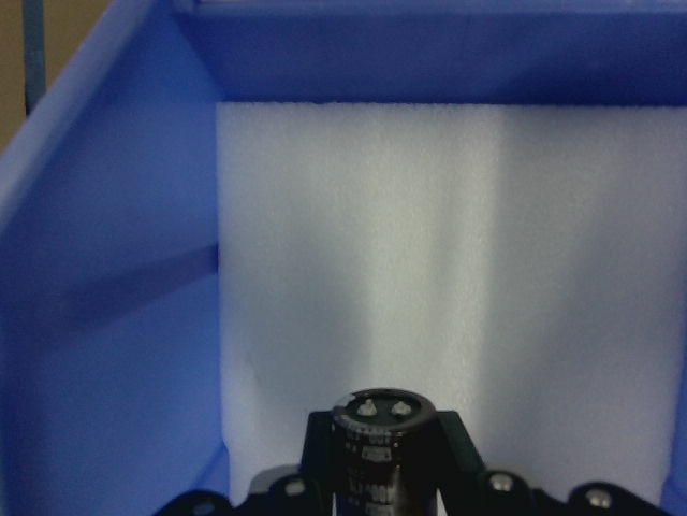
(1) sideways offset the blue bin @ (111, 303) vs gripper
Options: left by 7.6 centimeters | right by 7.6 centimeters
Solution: left by 7.6 centimeters
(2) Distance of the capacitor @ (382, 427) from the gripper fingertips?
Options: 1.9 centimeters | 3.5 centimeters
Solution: 3.5 centimeters
